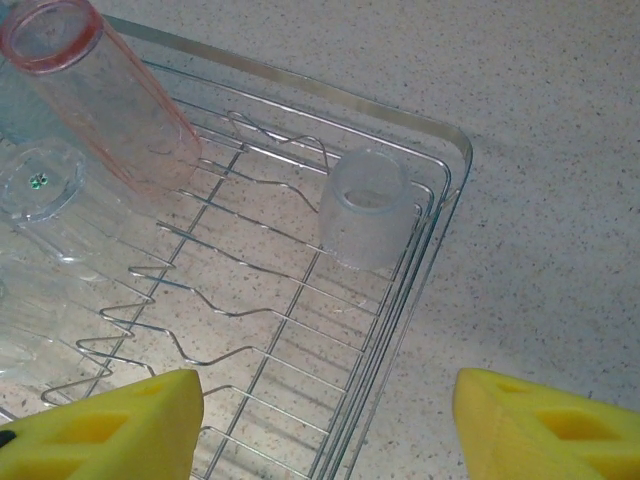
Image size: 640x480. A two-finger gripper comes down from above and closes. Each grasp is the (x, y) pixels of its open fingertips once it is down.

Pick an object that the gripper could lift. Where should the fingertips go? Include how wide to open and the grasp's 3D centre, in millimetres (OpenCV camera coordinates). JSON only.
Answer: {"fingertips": [[309, 236], [416, 177]], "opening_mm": 88, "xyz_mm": [30, -26, 273]}

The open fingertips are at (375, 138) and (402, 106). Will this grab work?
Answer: Yes

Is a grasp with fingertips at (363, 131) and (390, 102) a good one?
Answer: Yes

